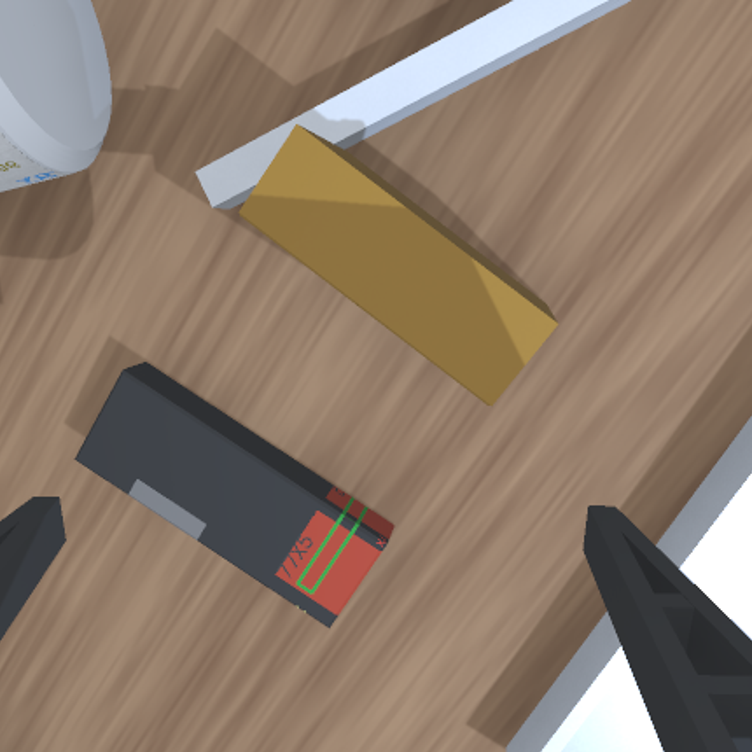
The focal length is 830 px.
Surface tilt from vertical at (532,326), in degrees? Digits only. 90
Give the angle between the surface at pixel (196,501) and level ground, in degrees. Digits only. 0
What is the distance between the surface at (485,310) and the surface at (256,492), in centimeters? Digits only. 8.3
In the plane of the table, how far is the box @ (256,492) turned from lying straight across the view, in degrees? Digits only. 32
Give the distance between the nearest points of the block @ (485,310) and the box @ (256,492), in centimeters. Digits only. 5.0
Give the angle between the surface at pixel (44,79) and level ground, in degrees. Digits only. 90
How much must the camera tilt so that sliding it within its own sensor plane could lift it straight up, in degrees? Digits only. 77
